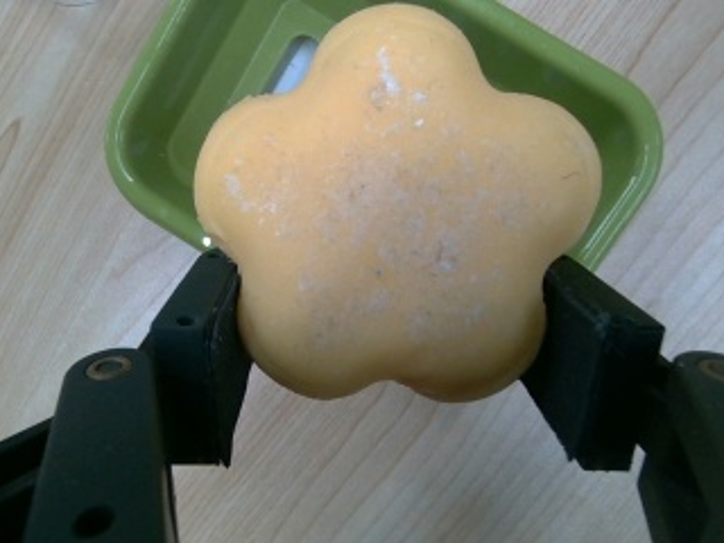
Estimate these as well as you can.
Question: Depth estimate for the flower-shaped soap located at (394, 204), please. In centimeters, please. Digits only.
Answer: 7.7

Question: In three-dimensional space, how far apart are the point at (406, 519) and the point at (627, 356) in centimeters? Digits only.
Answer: 12.4

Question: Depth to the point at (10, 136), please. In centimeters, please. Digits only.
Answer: 16.1

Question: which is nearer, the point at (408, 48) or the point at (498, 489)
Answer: point at (408, 48)

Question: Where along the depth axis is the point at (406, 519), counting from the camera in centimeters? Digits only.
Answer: 17.1

